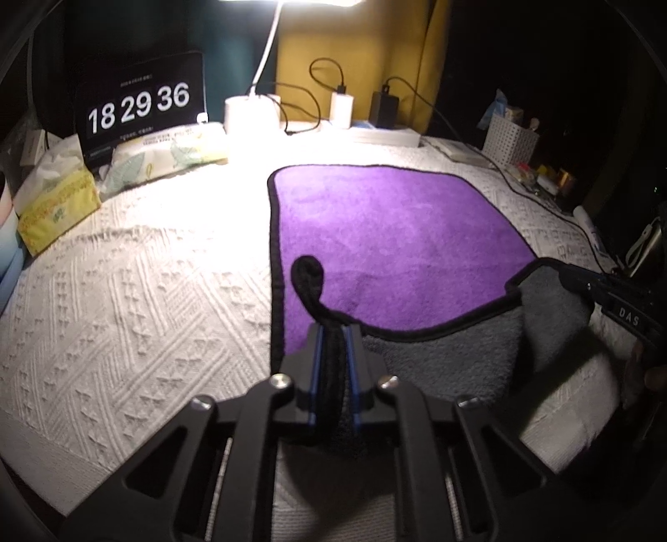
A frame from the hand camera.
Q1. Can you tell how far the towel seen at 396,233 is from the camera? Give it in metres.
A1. Roughly 0.227m from the viewpoint.

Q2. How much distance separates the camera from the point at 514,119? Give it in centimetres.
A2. Close to 37.3cm.

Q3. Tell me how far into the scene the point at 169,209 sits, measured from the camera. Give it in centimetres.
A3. The depth is 22.0cm.

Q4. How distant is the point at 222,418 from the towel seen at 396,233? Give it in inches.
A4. Roughly 8.0in.

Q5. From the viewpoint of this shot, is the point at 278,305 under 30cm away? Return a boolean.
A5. true

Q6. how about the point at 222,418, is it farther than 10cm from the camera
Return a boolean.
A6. false

